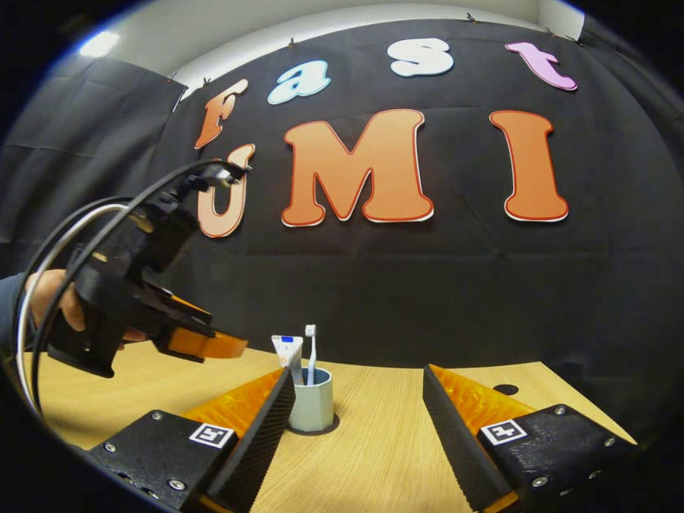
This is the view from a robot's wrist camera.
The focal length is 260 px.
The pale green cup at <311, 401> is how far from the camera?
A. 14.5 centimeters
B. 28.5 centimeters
B

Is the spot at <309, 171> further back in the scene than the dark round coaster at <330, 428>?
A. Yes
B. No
A

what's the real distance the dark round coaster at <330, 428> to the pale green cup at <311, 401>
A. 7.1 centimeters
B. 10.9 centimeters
A

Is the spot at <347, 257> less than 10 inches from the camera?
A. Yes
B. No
B

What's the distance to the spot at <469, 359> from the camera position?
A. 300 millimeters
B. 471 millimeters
B

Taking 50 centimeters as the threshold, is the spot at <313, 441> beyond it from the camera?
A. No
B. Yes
A

